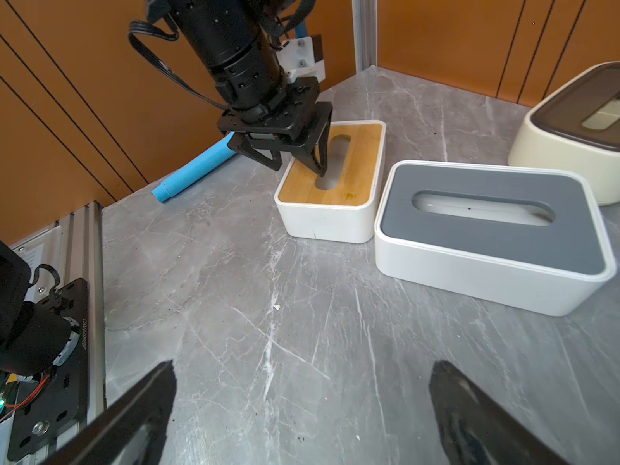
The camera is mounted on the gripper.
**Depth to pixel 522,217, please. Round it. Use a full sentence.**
Pixel 522,217 has a depth from the camera of 0.25 m.

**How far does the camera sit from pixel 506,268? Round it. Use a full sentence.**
Looking through the camera, pixel 506,268 is about 0.22 m away.

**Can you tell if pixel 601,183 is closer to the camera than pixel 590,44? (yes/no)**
yes

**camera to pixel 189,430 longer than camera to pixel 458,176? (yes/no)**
no

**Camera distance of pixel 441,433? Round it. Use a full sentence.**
In camera coordinates, pixel 441,433 has a depth of 0.09 m.

